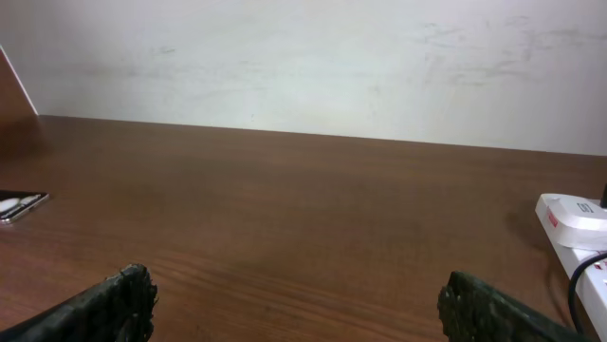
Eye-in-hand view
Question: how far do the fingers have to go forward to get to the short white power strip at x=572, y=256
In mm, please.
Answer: Around 162 mm

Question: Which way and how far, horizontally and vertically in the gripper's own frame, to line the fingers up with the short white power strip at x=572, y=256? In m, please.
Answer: Right by 0.260 m / down by 0.125 m

